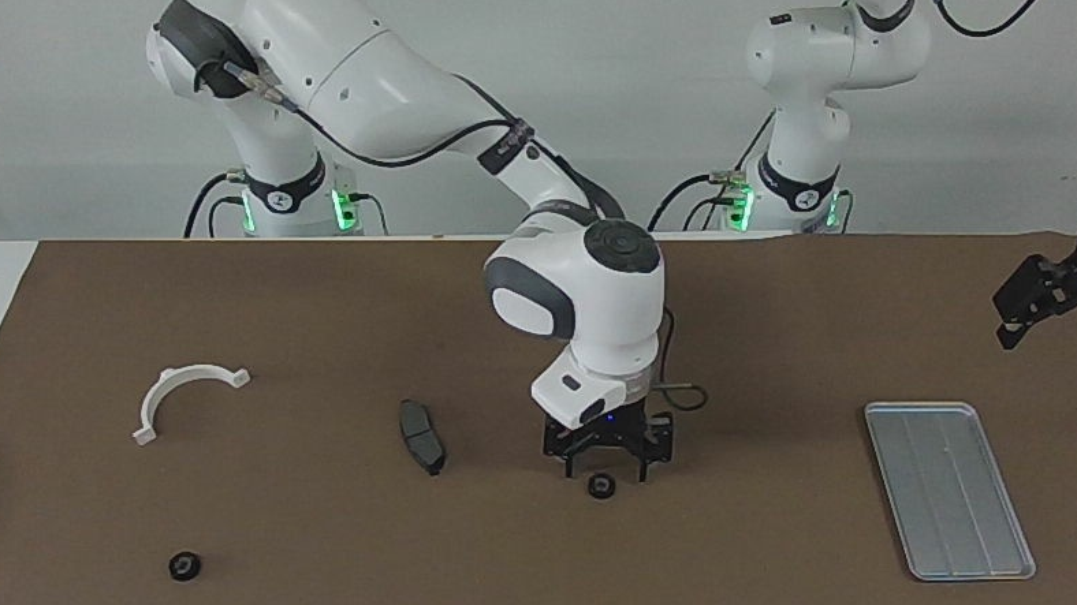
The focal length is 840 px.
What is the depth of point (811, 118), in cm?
120.3
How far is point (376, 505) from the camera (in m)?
0.98
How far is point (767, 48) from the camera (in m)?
1.12
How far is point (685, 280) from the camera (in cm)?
120.7
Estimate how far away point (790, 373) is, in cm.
110.5
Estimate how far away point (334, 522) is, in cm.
96.3
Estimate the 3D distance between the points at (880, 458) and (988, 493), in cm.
12.8
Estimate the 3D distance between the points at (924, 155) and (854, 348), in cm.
106.5
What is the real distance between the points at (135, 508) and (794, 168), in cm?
102.6
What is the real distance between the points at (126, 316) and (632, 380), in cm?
73.1
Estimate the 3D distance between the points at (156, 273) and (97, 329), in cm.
11.5
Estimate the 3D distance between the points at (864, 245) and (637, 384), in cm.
59.2
